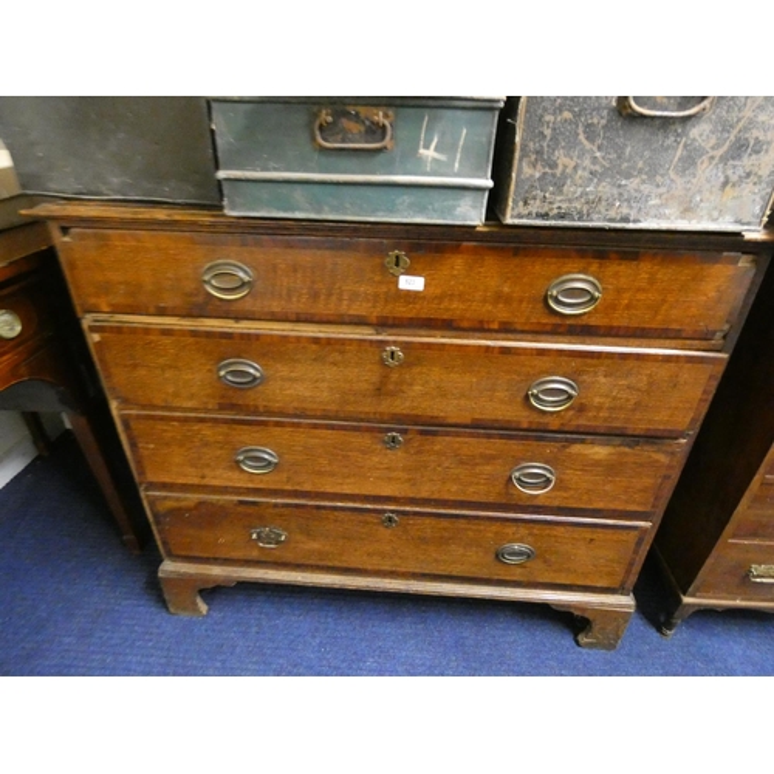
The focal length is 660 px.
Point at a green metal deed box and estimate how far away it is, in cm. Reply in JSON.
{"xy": [355, 157], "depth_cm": 87.2}
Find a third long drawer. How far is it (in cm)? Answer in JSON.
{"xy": [404, 463], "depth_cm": 113.1}
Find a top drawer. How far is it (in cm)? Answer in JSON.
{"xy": [404, 285], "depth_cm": 95.8}
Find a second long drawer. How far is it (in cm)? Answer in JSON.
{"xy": [404, 376], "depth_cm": 103.6}
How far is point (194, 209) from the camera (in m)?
0.963
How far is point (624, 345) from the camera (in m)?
0.985
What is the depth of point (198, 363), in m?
1.053
